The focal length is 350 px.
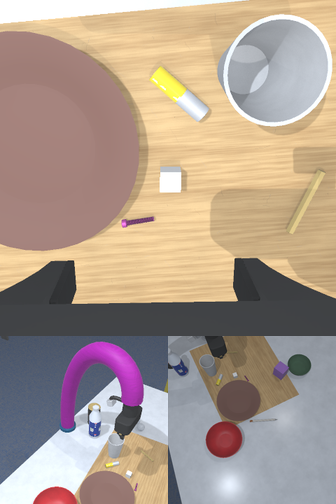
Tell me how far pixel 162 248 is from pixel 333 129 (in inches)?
9.05

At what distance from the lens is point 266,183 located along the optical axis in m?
0.390

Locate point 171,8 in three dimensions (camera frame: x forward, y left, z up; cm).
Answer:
(33.8, -0.3, 15.4)

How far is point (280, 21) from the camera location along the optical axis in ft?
0.803

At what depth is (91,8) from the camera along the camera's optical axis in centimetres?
33.8

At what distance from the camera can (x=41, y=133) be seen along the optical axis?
36.8 centimetres

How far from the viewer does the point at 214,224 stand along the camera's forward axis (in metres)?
0.404

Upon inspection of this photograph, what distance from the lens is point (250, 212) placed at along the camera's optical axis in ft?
1.313

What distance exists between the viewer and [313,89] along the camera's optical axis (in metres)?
0.263

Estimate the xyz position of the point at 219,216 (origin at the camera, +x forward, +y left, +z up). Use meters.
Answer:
(0.401, -0.059, -0.056)

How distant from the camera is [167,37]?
0.346 metres

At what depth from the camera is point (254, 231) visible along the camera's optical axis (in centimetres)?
40.7

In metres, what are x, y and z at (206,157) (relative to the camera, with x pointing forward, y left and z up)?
(0.381, -0.042, 0.011)
